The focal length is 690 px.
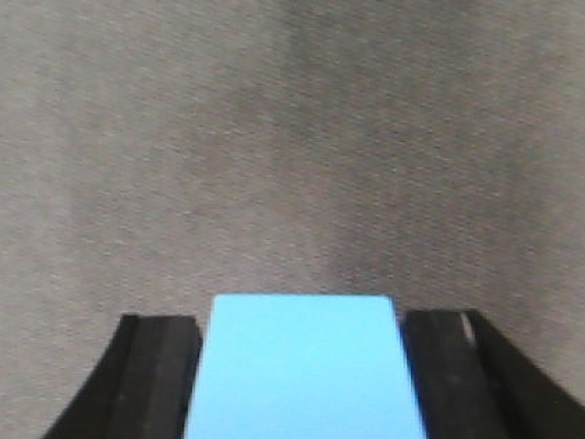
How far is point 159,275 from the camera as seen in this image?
20.5cm

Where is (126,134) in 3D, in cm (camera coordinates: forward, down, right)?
(20.0, -2.5, -4.8)

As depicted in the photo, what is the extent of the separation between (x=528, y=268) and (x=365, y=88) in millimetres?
67

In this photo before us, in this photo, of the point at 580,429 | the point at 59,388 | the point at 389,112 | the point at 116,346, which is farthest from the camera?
the point at 59,388

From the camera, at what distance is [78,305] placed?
0.686 ft

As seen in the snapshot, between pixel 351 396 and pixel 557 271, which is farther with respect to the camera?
pixel 557 271

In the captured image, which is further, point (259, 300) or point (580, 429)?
point (259, 300)

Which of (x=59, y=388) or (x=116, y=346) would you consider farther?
(x=59, y=388)

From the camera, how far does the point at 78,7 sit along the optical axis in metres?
0.195

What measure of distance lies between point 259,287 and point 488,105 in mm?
82

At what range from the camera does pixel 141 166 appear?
0.659 feet

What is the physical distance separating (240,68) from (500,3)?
0.073 meters

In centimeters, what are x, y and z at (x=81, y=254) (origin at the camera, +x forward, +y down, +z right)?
(20.7, 1.0, -6.3)

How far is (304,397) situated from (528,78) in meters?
0.130

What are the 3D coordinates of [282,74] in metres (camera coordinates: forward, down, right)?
(0.191, -0.041, -0.003)

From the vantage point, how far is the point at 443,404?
0.287 ft

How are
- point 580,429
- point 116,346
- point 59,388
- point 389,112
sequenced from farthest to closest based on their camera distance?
point 59,388, point 389,112, point 116,346, point 580,429

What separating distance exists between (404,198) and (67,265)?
0.332 feet

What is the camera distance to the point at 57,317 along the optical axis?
21.0 cm

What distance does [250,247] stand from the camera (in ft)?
0.658

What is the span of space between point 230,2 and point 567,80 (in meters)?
0.094

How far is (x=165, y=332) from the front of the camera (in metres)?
0.102

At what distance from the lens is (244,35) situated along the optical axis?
191mm
